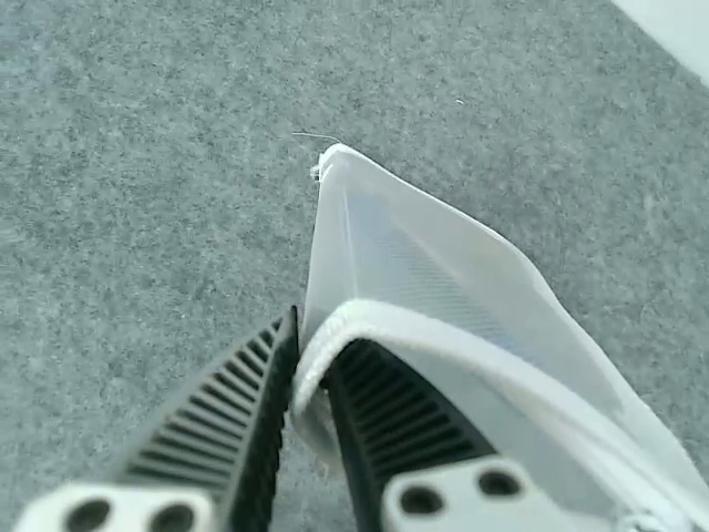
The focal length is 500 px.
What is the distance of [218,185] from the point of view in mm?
269

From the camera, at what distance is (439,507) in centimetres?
7.4

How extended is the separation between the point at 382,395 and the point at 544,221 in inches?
9.82

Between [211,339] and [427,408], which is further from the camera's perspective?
[211,339]

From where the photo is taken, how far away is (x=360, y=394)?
10.0 centimetres

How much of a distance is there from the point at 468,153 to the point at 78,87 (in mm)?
225

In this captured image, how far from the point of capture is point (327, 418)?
117 millimetres

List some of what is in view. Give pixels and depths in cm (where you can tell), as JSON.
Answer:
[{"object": "grey desk", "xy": [133, 133], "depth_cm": 27.0}, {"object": "pouch", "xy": [442, 277]}]

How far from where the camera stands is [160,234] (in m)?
0.26

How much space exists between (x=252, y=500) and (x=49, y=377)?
20.7 centimetres

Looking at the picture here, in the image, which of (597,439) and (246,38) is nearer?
(597,439)

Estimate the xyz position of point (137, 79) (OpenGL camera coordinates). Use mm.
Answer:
(-120, 106, -277)

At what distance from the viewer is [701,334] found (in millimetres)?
320

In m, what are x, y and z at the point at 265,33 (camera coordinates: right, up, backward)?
(-0.053, 0.141, -0.298)

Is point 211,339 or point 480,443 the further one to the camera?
point 211,339

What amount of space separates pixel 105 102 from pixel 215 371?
22.8 centimetres

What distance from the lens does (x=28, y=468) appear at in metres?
0.24

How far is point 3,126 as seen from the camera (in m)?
0.26
